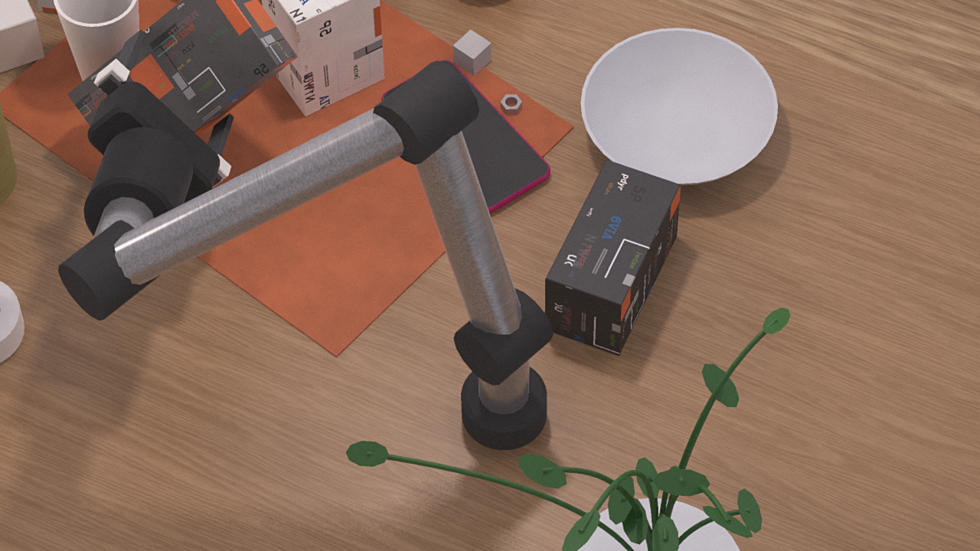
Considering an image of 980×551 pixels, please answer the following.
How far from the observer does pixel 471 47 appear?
249.7cm

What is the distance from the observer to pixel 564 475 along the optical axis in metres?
1.94

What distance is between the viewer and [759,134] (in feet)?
8.00

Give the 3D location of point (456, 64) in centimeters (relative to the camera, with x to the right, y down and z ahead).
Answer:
(-2.9, -18.4, 251.6)

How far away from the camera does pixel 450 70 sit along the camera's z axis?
6.761ft

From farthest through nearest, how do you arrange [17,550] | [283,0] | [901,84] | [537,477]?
[901,84] > [283,0] > [17,550] > [537,477]

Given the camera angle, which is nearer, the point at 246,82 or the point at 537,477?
the point at 537,477

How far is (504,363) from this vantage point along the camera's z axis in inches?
86.14

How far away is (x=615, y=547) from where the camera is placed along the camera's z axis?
2.11 metres

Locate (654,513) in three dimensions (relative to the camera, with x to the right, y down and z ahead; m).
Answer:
(0.113, 0.164, 1.992)

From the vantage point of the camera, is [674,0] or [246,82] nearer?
[246,82]

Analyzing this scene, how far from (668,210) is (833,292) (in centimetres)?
16.0

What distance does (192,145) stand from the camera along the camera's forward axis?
2.28 metres

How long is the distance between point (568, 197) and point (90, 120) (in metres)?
0.41

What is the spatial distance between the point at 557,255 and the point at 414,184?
0.614ft

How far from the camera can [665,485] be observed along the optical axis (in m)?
1.89

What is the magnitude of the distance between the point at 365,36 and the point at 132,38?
20.9cm
